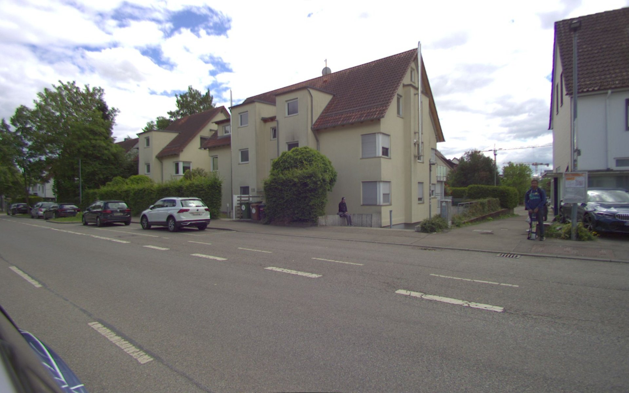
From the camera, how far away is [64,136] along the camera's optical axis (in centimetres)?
3718

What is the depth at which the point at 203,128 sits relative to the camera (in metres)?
34.8

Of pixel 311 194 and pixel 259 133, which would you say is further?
pixel 259 133

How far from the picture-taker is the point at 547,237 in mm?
9711

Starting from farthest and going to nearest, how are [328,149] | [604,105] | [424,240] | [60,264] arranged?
[328,149] > [604,105] > [424,240] > [60,264]

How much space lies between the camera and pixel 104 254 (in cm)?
914

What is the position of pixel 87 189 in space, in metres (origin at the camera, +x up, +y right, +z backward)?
(0.62, -24.32, -35.83)

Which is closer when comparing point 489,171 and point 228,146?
point 228,146

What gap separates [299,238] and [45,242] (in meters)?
9.60

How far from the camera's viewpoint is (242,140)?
2521 cm

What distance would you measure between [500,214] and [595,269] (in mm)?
19581

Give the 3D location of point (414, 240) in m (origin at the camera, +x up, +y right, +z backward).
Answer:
(-1.47, 3.52, -11.02)

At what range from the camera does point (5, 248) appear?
10.7 meters

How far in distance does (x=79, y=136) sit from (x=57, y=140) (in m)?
5.13

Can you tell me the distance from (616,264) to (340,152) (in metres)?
15.1

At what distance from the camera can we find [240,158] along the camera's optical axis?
83.9 ft

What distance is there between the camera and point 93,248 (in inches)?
415

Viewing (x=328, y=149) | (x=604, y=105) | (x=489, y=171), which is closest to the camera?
(x=604, y=105)

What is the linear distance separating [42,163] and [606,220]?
46.5m

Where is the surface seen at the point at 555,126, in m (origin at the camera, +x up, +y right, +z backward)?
(4.62, 16.99, -22.57)

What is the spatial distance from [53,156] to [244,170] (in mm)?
33114

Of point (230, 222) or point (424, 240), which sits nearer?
point (424, 240)

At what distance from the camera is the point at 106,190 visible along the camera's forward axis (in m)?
31.8
